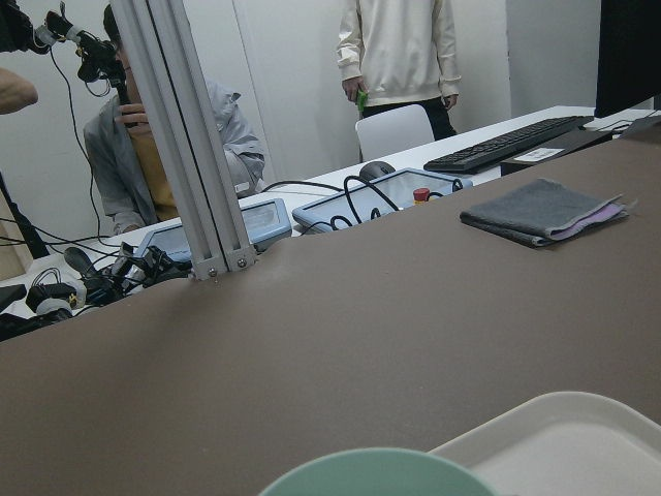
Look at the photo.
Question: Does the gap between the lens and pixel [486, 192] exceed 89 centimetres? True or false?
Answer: false

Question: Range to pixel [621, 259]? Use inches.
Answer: about 15.9 inches

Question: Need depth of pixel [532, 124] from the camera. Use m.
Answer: about 1.274 metres

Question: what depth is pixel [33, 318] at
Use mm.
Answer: about 600 millimetres

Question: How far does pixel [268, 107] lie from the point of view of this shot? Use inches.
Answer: about 96.5 inches

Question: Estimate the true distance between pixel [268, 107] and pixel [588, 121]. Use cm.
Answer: about 164.0 centimetres

